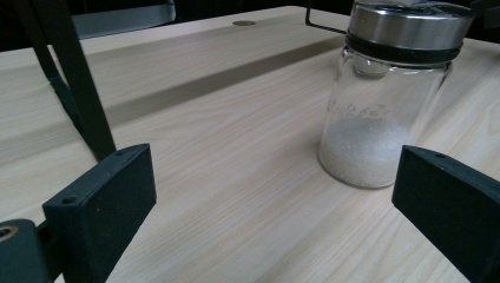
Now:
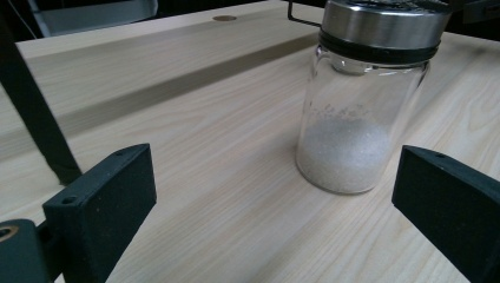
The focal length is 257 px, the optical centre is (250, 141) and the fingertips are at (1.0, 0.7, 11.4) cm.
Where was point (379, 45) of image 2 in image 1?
[404, 46]
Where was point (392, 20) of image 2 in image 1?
[417, 23]
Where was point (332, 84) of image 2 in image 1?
[356, 85]
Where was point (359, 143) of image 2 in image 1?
[380, 139]
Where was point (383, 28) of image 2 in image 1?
[409, 31]
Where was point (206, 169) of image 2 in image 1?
[234, 162]
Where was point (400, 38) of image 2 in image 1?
[424, 39]
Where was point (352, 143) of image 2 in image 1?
[374, 139]
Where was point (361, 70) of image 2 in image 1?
[385, 70]
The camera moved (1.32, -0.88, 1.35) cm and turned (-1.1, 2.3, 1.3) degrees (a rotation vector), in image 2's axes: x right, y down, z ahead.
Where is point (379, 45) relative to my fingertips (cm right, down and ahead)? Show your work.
In image 1: (404, 46)
Lens distortion: small
With the camera's turn undone = (404, 46) rotated by (1.1, -2.3, -1.3) degrees = (389, 39)
Parallax in x = 389 - 379 = 10 px
Pixels from centre = 389 - 250 = 139 px
Depth = (focal length * move right - pixels from centre * move ahead) / parallax = (257 * 1.32 - 139 * 1.35) / 10 = (339.24 - 187.65) / 10 = 151.59 / 10 = 15.2 cm
Right of the camera = (x - centre x) * depth / focal length = (379 - 250) * 15.2 / 257 = 7.6 cm
Down from the camera = (y - centre y) * depth / focal length = (45 - 141) * 15.2 / 257 = -5.7 cm
Offset = (right, down, depth) - fingertips = (7.6, -5.7, 15.2) - (1.0, 0.7, 11.4) = (6.6, -6.4, 3.8) cm
Is that point where the fingertips would close? no
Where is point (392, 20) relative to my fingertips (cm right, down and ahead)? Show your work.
In image 1: (417, 23)
Lens distortion: small
With the camera's turn undone = (417, 23) rotated by (1.1, -2.3, -1.3) degrees = (401, 16)
Parallax in x = 401 - 392 = 9 px, too small to triangulate
Depth: about 13.4 cm
Right of the camera = (x - centre x) * depth / focal length = (392 - 250) * 13.4 / 257 = 7.4 cm
Down from the camera = (y - centre y) * depth / focal length = (20 - 141) * 13.4 / 257 = -6.3 cm
Offset = (right, down, depth) - fingertips = (7.4, -6.3, 13.4) - (1.0, 0.7, 11.4) = (6.4, -7.0, 2.0) cm
Is that point where the fingertips would close? no
